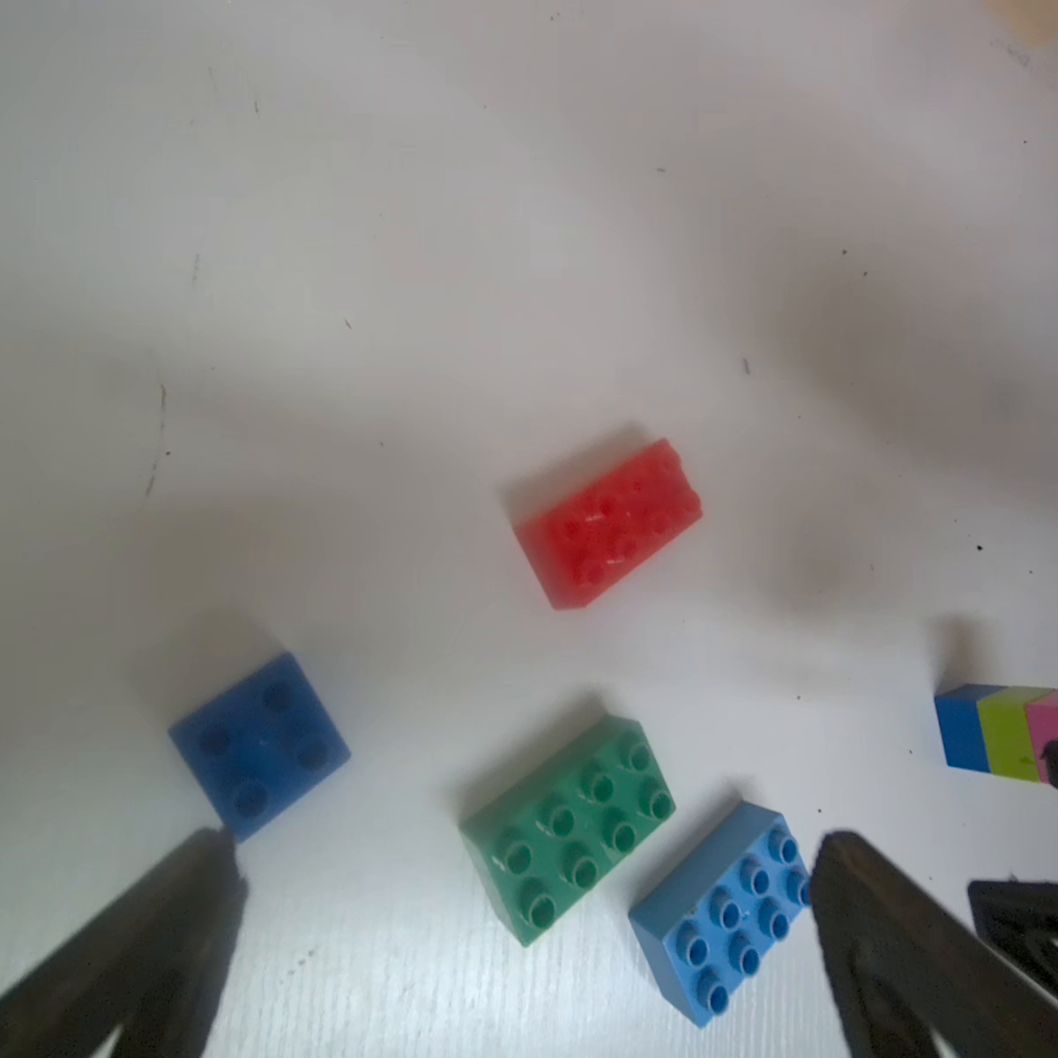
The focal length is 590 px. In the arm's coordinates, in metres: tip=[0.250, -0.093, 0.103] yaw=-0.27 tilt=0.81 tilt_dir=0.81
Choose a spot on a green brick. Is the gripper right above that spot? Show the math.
Green brick: at (550, 835)
Going straight down, the gripper lands at: (387, 772)
Error right in the image ≈ 0.044 m
Error up in the image ≈ -0.016 m
Image right, in the arm's axes = (cos(yaw), sin(yaw)) = (cos(-0.27), sin(-0.27)) = (0.964, -0.267)
Image up, in the arm's axes = (-sin(yaw), cos(yaw)) = (0.267, 0.964)
Move = error right × image right + error up × image up = 0.044 × (0.964, -0.267) + (-0.016) × (0.267, 0.964) = (0.038, -0.027) m
Target = tip + move = (0.250, -0.093) + (0.038, -0.027) = (0.288, -0.120) m
Distance to move = √(0.038² + (-0.027)²) = 0.047 m
Lined up (within 0.02 m)? 0.047 ≥ 0.02, so no
